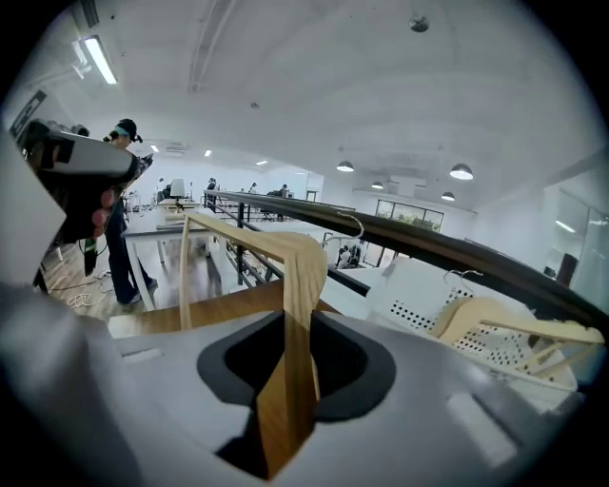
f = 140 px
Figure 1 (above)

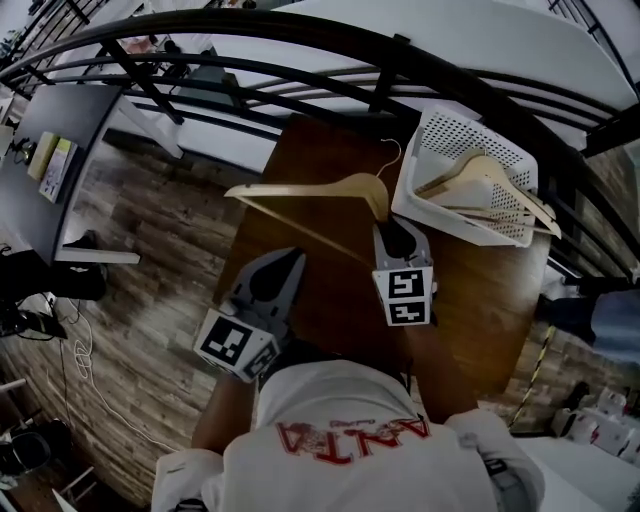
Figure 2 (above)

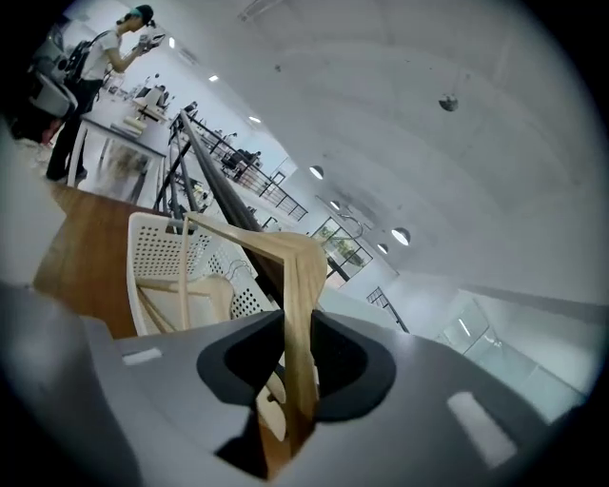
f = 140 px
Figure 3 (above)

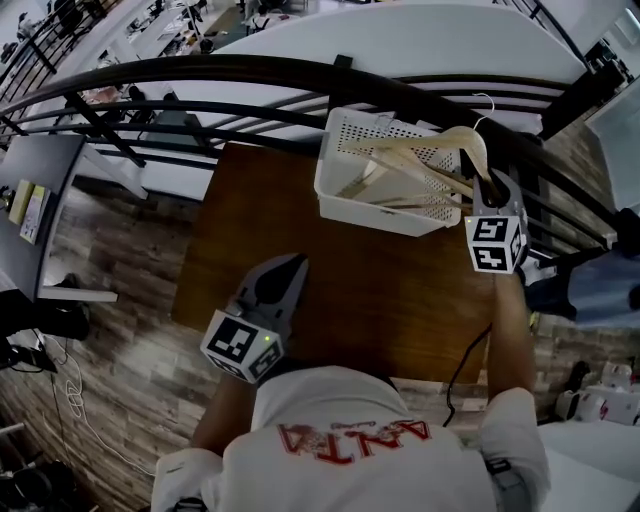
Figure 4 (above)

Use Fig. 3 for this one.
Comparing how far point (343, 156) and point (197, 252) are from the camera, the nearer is point (197, 252).
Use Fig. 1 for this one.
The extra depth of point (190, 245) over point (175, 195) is 1.14 m.
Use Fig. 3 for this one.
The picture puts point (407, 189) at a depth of 3.24 m.
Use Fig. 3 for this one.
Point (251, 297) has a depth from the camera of 0.33 m.
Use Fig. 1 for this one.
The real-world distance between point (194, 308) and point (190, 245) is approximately 2.59 m.
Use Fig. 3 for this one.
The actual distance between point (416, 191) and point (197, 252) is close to 4.40 m.
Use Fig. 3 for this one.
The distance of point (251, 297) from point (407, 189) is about 4.45 m.
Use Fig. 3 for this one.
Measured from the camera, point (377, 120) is 2.32 m away.
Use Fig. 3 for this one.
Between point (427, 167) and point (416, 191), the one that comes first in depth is point (427, 167).
